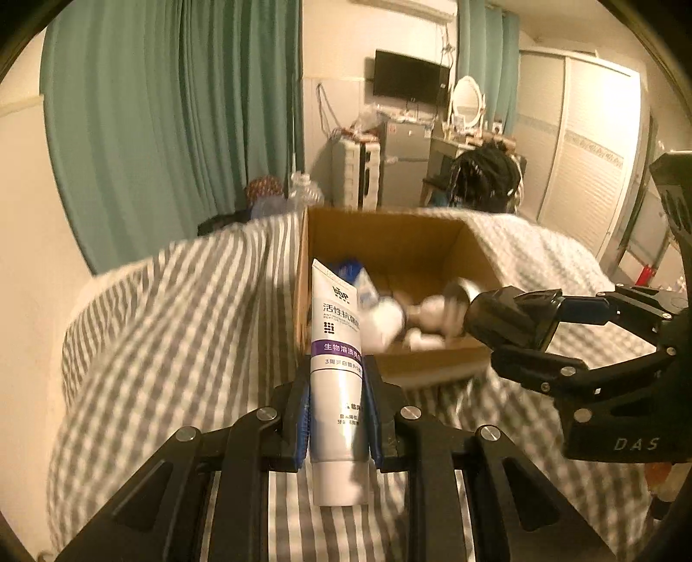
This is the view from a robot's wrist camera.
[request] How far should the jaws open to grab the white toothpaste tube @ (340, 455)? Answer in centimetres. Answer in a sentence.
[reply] Edge to edge, the white toothpaste tube @ (340, 455) spans 2.1 cm.
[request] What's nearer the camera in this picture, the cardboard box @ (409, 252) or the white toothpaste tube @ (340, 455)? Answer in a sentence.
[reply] Between the cardboard box @ (409, 252) and the white toothpaste tube @ (340, 455), the one more in the foreground is the white toothpaste tube.
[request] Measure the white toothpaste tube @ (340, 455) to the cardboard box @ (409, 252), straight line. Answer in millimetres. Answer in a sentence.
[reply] Taking depth into account, the white toothpaste tube @ (340, 455) and the cardboard box @ (409, 252) are 323 mm apart.
